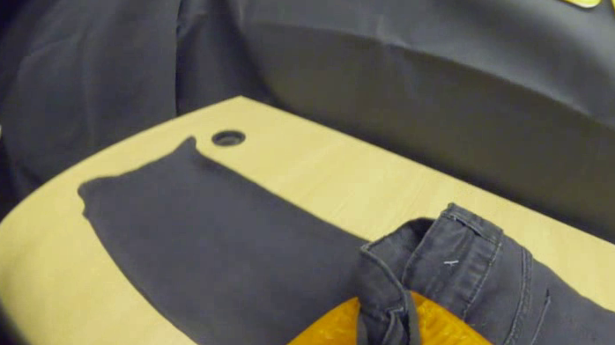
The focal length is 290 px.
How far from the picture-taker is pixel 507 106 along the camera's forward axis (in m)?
0.324

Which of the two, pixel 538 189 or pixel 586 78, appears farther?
pixel 538 189

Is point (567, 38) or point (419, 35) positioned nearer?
point (567, 38)

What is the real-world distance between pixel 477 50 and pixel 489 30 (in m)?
0.042

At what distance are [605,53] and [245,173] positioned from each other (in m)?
0.536

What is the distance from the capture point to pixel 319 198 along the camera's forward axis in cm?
33.4

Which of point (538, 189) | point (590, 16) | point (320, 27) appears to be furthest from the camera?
point (320, 27)

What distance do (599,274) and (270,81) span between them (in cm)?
72.8

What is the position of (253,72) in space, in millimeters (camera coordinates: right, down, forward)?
(-137, -258, 617)

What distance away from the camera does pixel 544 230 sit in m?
0.292

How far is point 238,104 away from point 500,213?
562 millimetres

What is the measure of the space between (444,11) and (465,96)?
0.524 ft

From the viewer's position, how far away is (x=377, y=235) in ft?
0.919

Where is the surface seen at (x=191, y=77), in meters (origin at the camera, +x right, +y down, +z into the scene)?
(-0.310, -0.267, 0.648)

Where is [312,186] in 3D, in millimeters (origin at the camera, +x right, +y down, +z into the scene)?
(6, 19, 355)

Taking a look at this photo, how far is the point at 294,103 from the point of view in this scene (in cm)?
58.5

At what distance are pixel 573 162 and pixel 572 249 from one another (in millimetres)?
153

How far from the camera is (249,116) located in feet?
1.795

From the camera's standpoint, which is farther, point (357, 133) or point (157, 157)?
point (357, 133)

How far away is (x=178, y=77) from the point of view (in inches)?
26.34

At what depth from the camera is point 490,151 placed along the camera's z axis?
37.2 centimetres

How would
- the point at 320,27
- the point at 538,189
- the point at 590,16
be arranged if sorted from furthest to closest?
the point at 320,27 > the point at 538,189 > the point at 590,16

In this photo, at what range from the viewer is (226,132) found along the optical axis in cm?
47.1
